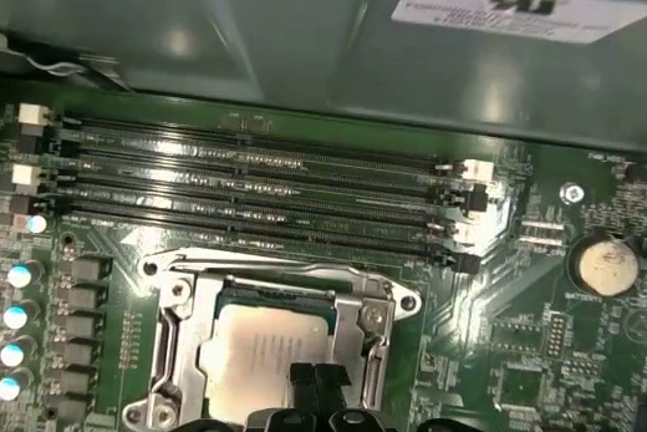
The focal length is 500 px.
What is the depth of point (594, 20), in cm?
6.6
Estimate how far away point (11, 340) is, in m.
0.185
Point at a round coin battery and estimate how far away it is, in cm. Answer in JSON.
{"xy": [606, 262], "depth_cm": 17.2}
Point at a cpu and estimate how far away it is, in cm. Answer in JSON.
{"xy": [259, 359], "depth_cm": 17.6}
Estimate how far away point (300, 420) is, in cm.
10.9
